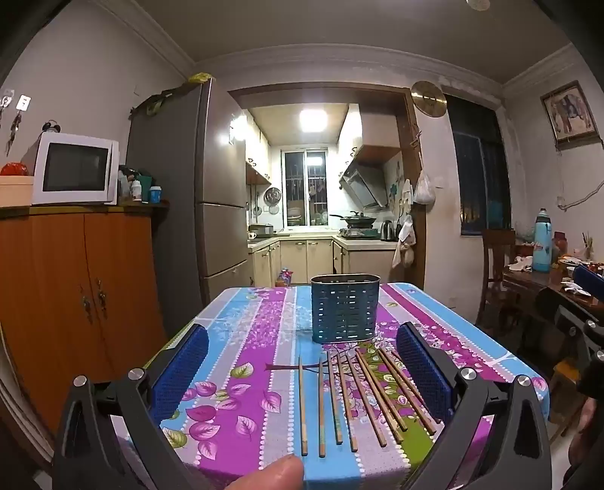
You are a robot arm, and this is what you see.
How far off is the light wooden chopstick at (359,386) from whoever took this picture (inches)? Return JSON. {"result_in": 13.0}
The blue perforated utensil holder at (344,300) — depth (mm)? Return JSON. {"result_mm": 470}
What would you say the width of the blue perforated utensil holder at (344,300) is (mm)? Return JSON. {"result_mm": 141}
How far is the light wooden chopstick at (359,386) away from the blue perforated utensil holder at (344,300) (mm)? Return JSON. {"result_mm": 187}
